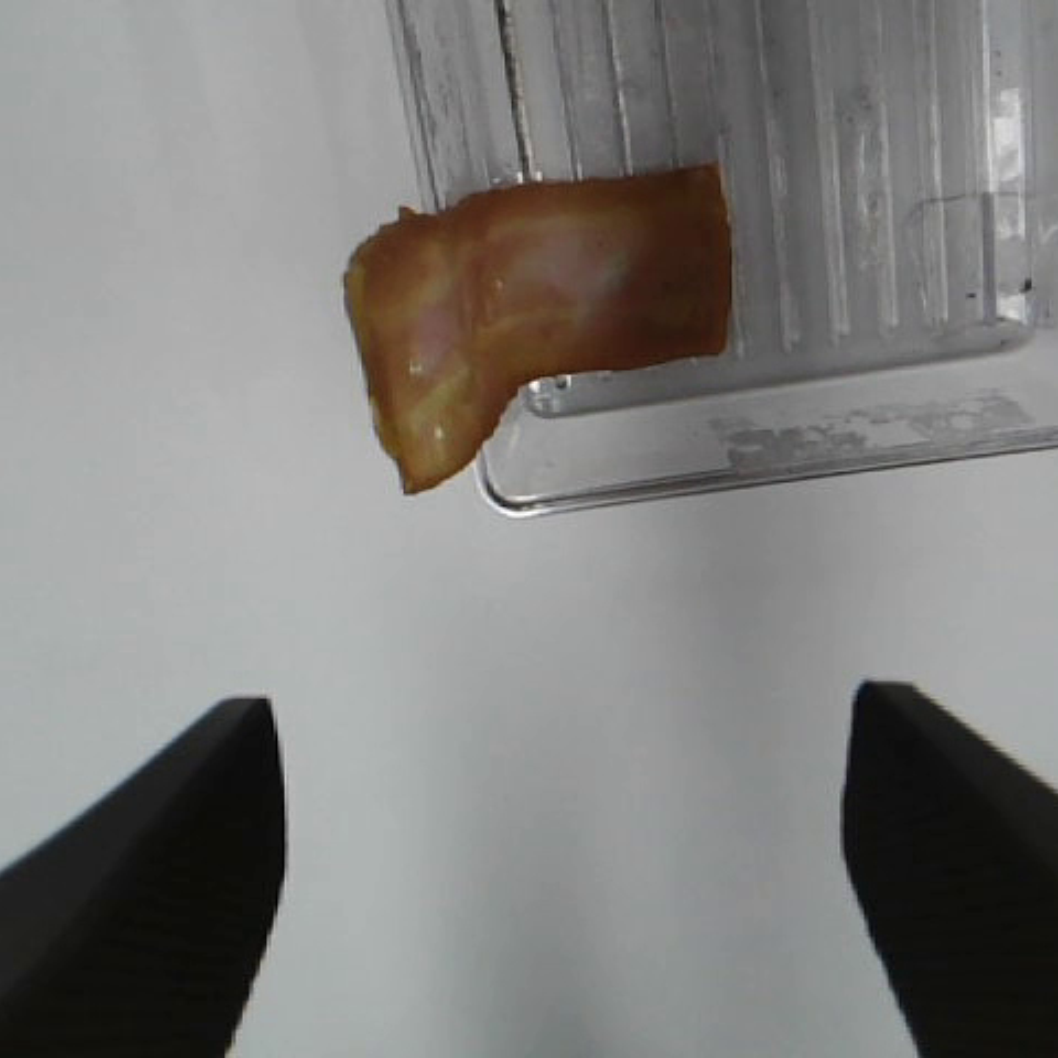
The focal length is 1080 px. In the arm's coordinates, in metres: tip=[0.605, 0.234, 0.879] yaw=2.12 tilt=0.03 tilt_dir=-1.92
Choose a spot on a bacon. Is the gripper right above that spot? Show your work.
Bacon: pixel (503, 292)
Going straight down, the gripper lands at: (559, 412)
Error right in the image ≈ -0.013 m
Error up in the image ≈ 0.030 m
Image right, in the arm's axes = (cos(yaw), sin(yaw)) = (cos(2.12), sin(2.12)) = (-0.522, 0.853)
Image up, in the arm's axes = (-sin(yaw), cos(yaw)) = (-0.853, -0.522)
Move = error right × image right + error up × image up = -0.013 × (-0.522, 0.853) + 0.030 × (-0.853, -0.522) = (-0.019, -0.027) m
New position = tip + move = (0.605, 0.234) + (-0.019, -0.027) = (0.586, 0.207) m
Length of the move = √((-0.019)² + (-0.027)²) = 0.033 m
Lined up (within 0.02 m)? 0.033 ≥ 0.02, so no
